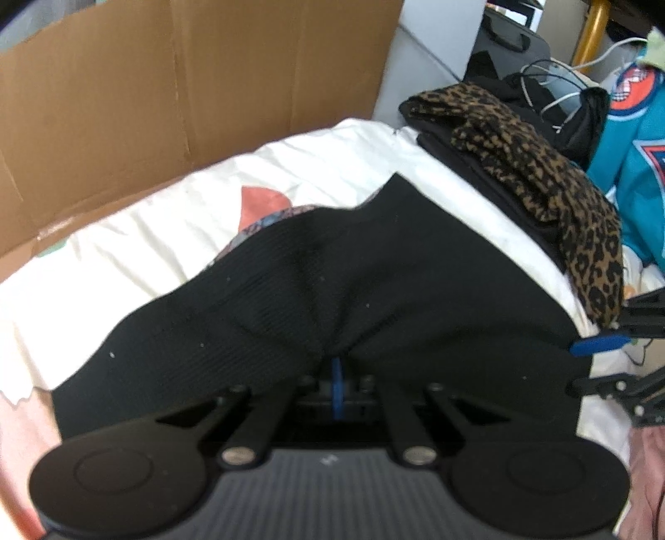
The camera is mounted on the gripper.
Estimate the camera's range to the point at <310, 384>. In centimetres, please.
10 cm
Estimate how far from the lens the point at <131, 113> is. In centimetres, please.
19 cm
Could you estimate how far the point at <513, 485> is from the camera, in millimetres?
42 mm
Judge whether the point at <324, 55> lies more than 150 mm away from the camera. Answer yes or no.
Yes
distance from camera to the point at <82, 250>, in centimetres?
20 cm
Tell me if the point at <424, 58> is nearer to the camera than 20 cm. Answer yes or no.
No
